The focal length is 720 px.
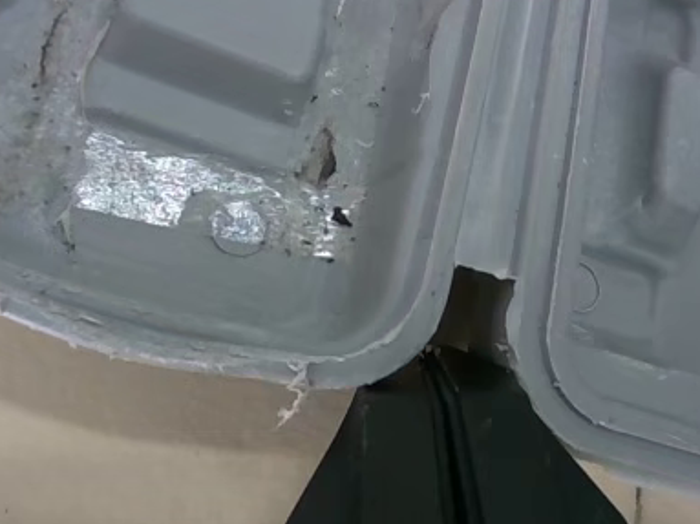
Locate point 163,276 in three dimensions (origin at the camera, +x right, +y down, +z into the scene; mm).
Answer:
(-24, 2, 94)

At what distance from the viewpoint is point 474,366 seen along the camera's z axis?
0.087m

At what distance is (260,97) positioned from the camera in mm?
106

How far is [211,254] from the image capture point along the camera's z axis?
0.319 feet

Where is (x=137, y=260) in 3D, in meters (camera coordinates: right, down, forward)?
(-0.027, 0.000, 0.094)

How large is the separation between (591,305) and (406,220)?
1.43 inches

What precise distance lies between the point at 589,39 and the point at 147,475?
85 millimetres

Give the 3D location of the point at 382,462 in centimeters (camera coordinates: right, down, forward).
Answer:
(0.3, 1.9, 6.7)

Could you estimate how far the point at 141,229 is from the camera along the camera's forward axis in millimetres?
96

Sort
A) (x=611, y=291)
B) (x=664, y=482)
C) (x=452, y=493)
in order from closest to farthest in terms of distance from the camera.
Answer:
(x=452, y=493) → (x=664, y=482) → (x=611, y=291)

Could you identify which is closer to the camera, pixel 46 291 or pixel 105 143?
pixel 46 291

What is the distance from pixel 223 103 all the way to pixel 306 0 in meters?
0.020

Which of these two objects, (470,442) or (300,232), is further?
(300,232)

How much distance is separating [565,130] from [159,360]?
61 mm

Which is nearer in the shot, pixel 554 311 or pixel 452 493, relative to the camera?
pixel 452 493

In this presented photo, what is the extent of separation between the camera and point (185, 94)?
0.105 metres

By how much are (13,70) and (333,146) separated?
44 millimetres

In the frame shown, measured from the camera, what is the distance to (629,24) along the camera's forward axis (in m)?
0.127

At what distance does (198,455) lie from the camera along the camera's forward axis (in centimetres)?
9.6

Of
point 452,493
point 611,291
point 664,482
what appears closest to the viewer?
point 452,493

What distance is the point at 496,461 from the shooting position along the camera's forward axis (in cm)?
6.8

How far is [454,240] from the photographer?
89 millimetres

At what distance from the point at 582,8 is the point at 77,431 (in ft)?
0.295
